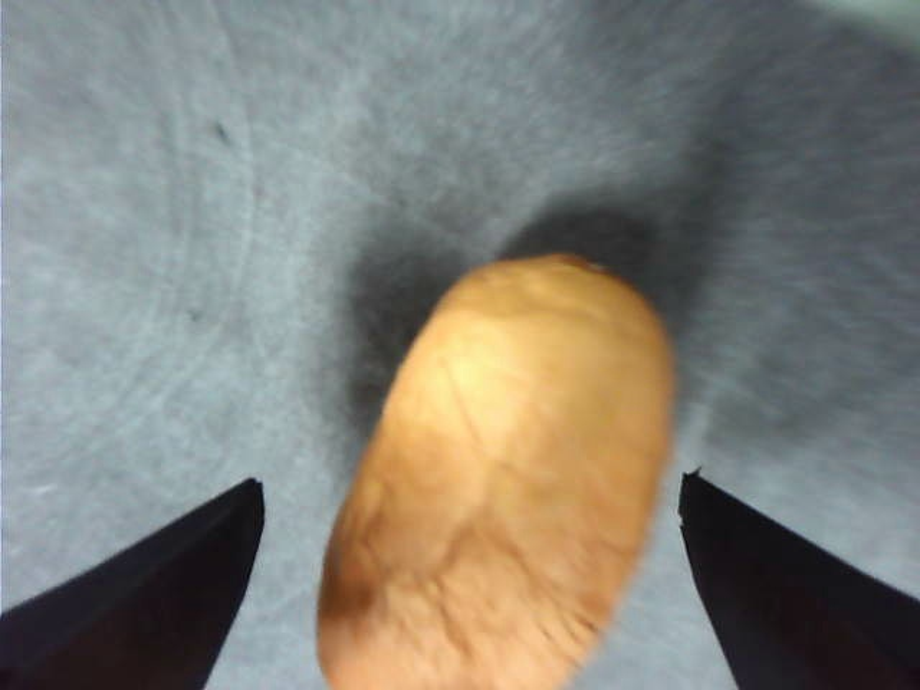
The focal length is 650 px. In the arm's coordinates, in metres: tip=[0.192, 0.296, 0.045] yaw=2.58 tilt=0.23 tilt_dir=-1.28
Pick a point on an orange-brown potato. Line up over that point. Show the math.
Orange-brown potato: at (503, 490)
Where the gripper would land: (476, 498)
Gap right in the picture ~ 0.008 m
Gap up in the picture ~ 0.013 m
Picture right, in the arm's axes = (cos(yaw), sin(yaw)) = (cos(2.58), sin(2.58)) = (-0.846, 0.533)
Picture up, in the arm's axes = (-sin(yaw), cos(yaw)) = (-0.533, -0.846)
Move = gap right * picture right + gap up * picture up = 0.008 * (-0.846, 0.533) + 0.013 * (-0.533, -0.846) = (-0.014, -0.007) m
Goal = tip + move = (0.192, 0.296) + (-0.014, -0.007) = (0.178, 0.289) m
Length of the move = sqrt((-0.014)**2 + (-0.007)**2) = 0.016 m
Lined up to begin with (within 0.02 m)? 0.016 < 0.02, so yes
